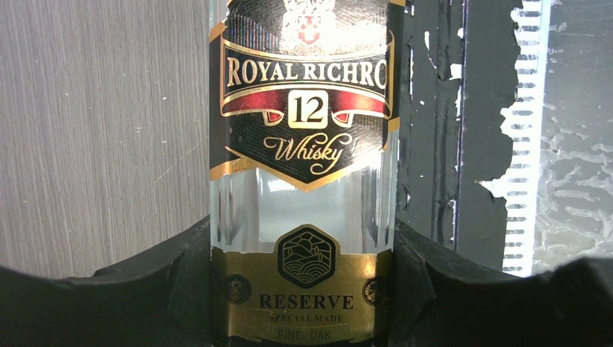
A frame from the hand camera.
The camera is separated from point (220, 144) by 98 millimeters.
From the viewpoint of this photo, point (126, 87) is 249 millimeters away.
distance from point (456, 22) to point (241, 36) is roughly 218 millimeters
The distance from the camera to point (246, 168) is 96 millimeters.
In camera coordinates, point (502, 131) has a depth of 252 millimeters.
